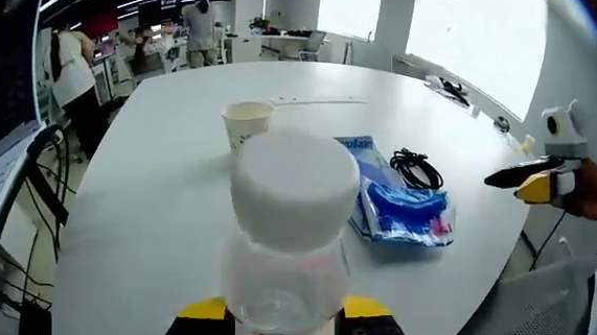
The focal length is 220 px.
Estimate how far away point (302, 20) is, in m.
3.628
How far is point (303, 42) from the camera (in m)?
2.759
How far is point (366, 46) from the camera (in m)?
1.403
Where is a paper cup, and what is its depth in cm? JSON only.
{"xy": [247, 122], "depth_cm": 27.0}
